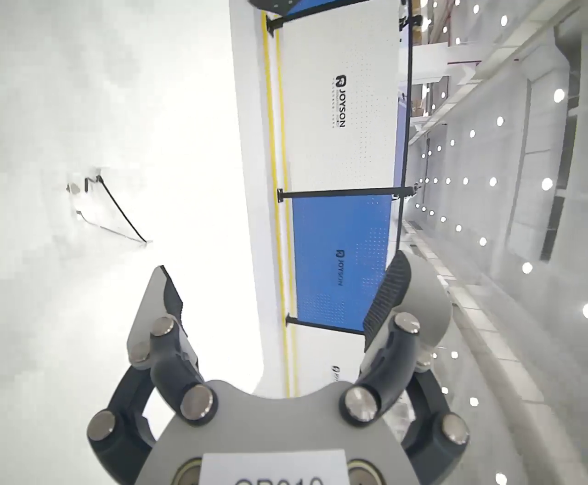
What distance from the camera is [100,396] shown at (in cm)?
26.5

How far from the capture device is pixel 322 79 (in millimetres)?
1659

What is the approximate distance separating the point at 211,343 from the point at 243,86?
1783 millimetres

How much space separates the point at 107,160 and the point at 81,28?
145 millimetres

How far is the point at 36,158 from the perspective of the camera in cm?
19.8

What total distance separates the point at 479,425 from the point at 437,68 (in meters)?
7.700

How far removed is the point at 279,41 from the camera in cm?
168.0

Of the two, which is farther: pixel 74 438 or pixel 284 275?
pixel 284 275

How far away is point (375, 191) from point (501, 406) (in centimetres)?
518.9

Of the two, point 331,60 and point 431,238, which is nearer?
point 331,60

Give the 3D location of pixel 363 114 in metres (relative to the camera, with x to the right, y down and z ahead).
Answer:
(0.606, -1.000, 1.626)

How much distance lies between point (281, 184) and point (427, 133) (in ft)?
22.853

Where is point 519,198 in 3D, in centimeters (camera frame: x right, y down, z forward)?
(516.5, -106.3, 443.9)

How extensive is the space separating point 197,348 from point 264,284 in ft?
5.703

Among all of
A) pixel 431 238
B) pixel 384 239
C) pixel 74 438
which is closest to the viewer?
pixel 74 438

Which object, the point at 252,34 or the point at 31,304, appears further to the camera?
the point at 252,34

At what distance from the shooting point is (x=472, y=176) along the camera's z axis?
579.8 cm

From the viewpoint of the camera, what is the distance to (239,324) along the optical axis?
55.5cm

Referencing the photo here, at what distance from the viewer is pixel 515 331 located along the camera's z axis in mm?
4226

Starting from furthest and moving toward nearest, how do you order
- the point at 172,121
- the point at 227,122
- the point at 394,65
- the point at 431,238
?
the point at 431,238 → the point at 394,65 → the point at 227,122 → the point at 172,121

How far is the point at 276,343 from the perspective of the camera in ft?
8.073

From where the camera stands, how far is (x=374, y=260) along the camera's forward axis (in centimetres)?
201.3

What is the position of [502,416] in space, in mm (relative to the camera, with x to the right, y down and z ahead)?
(4028, 3064, 3700)
